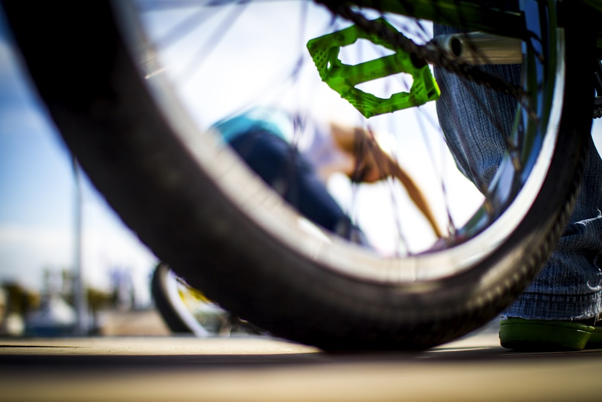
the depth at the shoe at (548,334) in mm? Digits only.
715
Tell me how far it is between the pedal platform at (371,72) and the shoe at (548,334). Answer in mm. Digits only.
294
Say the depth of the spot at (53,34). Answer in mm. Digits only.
475
